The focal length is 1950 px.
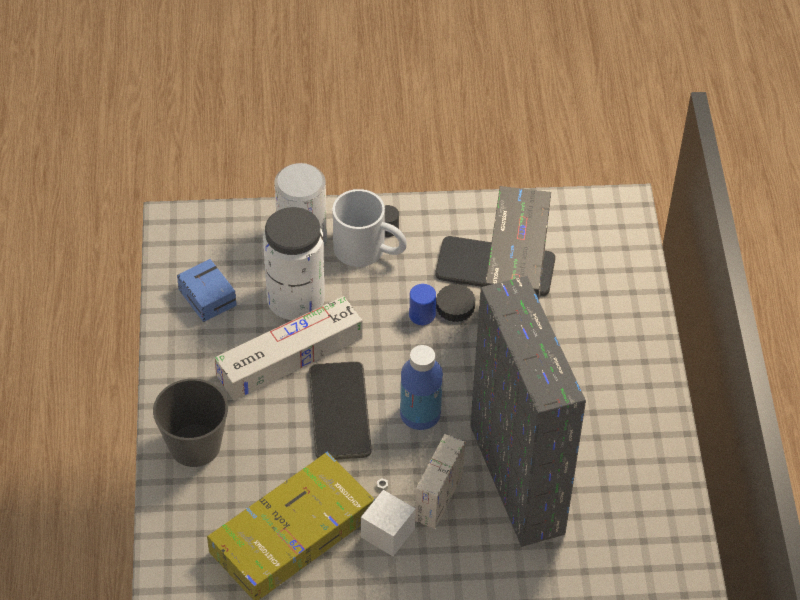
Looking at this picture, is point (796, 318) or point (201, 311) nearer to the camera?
point (201, 311)

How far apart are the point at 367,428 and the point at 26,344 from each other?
1.020 m

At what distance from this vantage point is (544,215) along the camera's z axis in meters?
2.360

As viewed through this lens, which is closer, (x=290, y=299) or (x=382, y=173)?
(x=290, y=299)

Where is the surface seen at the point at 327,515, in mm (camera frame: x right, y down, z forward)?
(-86, 255, 2304)

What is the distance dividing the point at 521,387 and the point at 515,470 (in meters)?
0.155

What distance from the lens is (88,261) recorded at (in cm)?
336.1

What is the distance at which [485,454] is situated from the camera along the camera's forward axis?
2.387m

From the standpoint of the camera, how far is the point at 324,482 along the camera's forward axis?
2.332 meters

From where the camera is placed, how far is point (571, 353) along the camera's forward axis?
250.3cm

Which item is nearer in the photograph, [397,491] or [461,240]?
[397,491]

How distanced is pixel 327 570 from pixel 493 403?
0.279m

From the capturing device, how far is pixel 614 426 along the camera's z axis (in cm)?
243.4

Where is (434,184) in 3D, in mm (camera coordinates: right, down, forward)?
(62, -206, 3481)

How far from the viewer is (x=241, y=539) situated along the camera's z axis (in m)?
2.282

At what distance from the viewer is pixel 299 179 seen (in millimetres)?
2517

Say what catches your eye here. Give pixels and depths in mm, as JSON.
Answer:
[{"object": "jar", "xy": [294, 262], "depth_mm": 2429}, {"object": "mug", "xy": [362, 229], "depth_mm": 2526}]

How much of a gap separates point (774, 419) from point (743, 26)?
1654 mm
